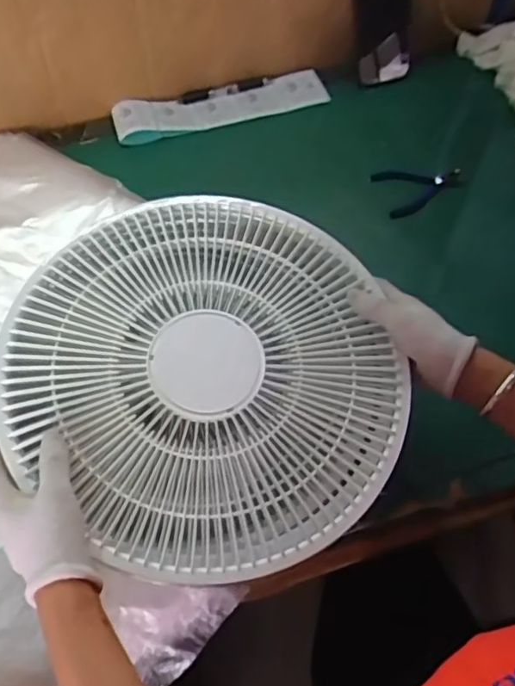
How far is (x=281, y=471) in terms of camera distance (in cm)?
49.2

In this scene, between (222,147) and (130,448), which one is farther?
(222,147)

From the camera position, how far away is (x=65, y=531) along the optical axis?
41.3cm

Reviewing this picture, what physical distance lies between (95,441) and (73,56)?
0.69m

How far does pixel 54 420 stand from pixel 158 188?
17.46 inches

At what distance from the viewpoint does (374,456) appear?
0.49 metres

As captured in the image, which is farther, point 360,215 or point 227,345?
point 360,215

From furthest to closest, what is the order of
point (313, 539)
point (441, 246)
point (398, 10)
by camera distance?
point (398, 10) → point (441, 246) → point (313, 539)

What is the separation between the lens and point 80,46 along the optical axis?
36.02 inches

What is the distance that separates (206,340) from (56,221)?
13.56 inches

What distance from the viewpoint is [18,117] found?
0.92 meters

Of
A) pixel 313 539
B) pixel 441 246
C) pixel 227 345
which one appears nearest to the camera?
pixel 313 539

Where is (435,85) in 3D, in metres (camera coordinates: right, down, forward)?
(0.246, -0.357, 0.852)

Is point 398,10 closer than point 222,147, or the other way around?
point 222,147

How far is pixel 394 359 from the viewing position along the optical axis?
53.0 cm

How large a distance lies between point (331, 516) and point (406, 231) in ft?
1.39

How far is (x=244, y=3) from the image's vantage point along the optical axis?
0.92m

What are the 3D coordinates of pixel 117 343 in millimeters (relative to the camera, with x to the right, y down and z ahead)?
(-121, 0, 517)

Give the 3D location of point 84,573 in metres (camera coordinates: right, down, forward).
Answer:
(-0.118, 0.157, 0.405)

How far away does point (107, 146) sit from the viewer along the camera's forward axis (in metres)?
0.85

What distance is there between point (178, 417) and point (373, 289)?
210mm

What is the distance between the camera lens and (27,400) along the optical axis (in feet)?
1.60

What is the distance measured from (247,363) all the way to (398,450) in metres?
0.14
